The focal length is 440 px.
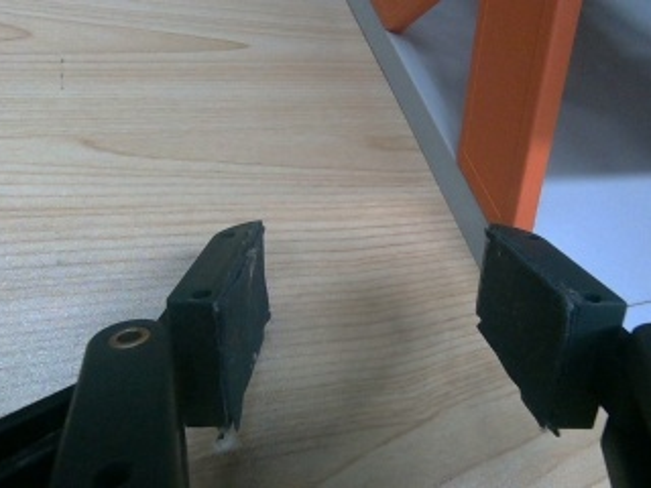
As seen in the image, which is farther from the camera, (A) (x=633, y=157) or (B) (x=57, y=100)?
(A) (x=633, y=157)

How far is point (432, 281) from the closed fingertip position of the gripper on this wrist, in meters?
0.027

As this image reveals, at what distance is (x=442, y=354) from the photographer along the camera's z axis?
11.8 centimetres

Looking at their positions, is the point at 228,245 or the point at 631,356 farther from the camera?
the point at 228,245

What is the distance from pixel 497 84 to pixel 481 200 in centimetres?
3.4

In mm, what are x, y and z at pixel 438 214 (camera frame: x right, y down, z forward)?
(38, -10, 146)

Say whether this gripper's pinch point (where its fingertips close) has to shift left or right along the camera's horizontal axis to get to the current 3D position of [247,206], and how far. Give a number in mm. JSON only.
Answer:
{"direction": "left", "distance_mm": 35}

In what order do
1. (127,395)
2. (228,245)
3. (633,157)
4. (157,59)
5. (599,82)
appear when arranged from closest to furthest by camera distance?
(127,395), (228,245), (157,59), (633,157), (599,82)

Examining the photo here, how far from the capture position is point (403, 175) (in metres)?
0.153

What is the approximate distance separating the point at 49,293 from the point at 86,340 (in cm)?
1.5

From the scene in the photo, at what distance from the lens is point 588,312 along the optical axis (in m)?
0.068

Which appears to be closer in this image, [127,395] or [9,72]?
[127,395]

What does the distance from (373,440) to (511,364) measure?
3.7cm

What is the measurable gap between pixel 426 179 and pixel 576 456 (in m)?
0.093

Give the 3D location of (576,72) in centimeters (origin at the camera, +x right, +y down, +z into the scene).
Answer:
(12.3, -8.4, 21.3)

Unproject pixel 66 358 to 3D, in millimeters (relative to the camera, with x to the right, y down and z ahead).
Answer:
(-56, 25, 96)

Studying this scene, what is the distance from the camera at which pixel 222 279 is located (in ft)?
0.245

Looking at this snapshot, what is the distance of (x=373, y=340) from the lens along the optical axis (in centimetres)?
11.6

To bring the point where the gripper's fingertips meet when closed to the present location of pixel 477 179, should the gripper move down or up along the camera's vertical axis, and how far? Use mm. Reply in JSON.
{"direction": "up", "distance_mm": 27}

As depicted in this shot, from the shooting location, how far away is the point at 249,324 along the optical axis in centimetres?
8.5

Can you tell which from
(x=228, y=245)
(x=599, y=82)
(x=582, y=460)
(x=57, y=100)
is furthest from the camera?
(x=599, y=82)

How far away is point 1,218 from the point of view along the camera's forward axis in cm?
11.0

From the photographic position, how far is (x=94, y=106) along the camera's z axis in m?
0.137

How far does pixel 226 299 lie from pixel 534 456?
8.9 centimetres

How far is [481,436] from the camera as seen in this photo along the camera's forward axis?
108 millimetres

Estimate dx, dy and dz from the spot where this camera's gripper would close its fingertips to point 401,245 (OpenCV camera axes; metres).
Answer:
(0.012, -0.007, 0.022)
